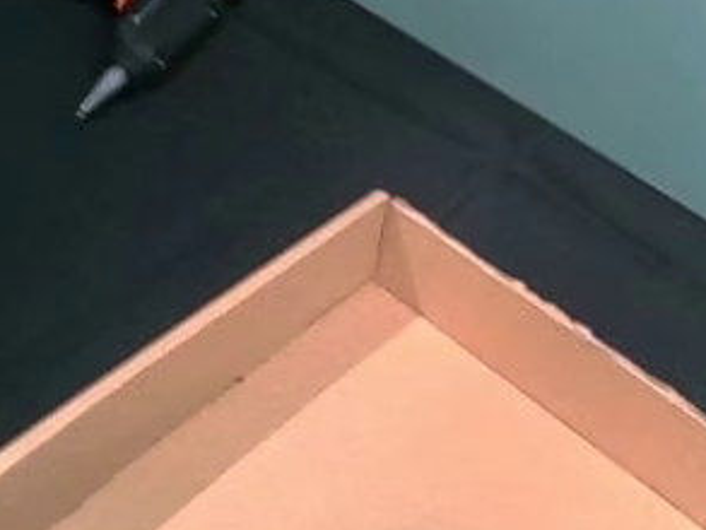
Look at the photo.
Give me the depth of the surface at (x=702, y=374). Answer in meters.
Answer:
0.338 meters
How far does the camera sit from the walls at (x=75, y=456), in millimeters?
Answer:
255 millimeters
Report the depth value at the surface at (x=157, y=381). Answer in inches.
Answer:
10.6 inches
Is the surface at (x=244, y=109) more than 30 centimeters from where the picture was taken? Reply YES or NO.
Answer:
YES
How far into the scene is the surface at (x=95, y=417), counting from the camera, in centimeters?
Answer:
25.3 centimeters
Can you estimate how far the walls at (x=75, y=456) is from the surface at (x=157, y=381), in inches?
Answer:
1.2 inches
